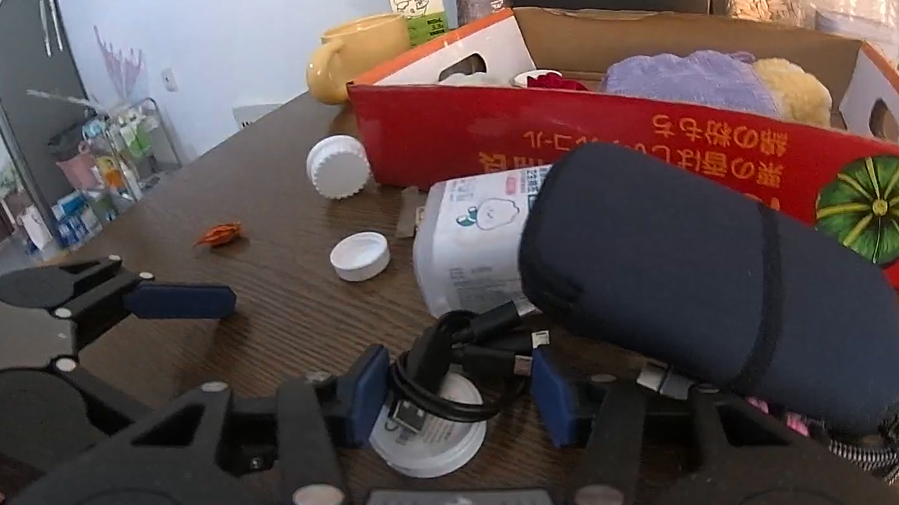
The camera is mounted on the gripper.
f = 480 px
Of the white cap located at (339,168) and the plush toy located at (804,99), the one farther from the camera is the white cap.
Between the dark pouch located at (643,256) and the cardboard box located at (418,148), the greater distance from the camera belongs to the cardboard box.
The actual distance between the white cap located at (339,168) and the dark pouch located at (643,256) is close to 22.1 cm.
The estimated width of the white cap located at (339,168) is 3.8 cm.
